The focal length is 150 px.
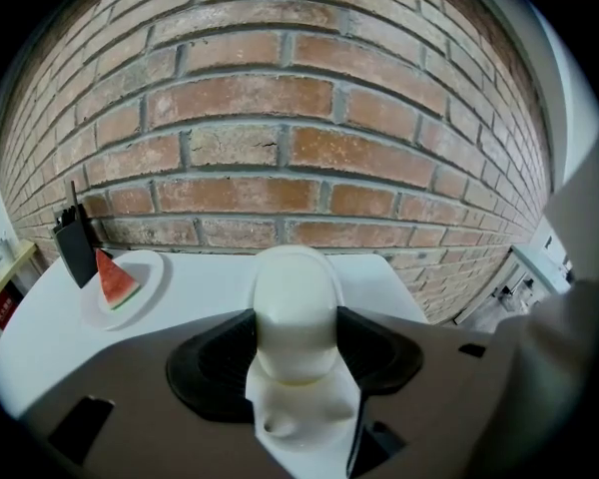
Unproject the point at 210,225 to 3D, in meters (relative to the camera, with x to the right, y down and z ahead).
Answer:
(-0.127, -0.021, 0.195)

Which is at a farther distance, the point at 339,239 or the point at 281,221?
the point at 339,239

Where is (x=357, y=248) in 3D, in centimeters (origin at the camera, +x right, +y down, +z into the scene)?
(10.2, 1.6, 25.3)

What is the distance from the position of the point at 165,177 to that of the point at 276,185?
0.489ft

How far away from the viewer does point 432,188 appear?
0.203 metres

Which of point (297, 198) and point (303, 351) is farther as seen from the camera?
point (297, 198)

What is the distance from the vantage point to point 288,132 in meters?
0.148

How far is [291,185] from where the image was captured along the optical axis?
18.2cm

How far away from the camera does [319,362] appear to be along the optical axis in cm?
8.2

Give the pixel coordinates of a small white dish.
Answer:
(144,288)

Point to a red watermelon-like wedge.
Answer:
(115,276)

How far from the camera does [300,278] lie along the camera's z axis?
0.094 meters

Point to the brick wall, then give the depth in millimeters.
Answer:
(308, 158), 167 millimeters

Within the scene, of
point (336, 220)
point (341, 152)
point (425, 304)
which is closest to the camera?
point (341, 152)

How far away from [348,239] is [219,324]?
21.9 cm

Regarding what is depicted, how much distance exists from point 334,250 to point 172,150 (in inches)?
10.83

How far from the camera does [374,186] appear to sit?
7.64 inches

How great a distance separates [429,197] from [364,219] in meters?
0.134

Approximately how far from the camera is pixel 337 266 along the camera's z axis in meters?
0.226

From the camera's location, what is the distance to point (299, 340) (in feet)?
0.263
